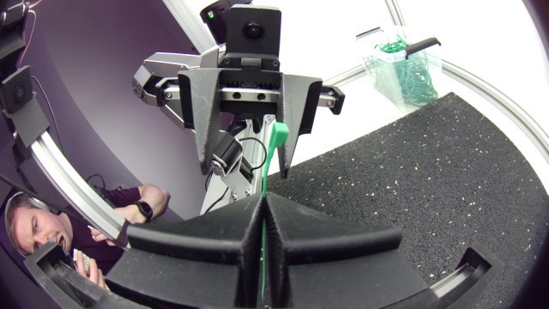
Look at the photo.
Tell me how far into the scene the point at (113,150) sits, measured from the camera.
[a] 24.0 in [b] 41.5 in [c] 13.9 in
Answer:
[b] 41.5 in
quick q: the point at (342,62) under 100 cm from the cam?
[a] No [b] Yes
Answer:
[b] Yes
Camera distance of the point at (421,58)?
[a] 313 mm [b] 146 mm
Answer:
[a] 313 mm
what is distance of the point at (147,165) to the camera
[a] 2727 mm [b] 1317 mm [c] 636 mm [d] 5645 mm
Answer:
[b] 1317 mm
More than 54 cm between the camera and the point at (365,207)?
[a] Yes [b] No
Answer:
[b] No
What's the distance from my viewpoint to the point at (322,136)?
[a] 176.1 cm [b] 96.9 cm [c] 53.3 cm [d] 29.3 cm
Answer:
[c] 53.3 cm
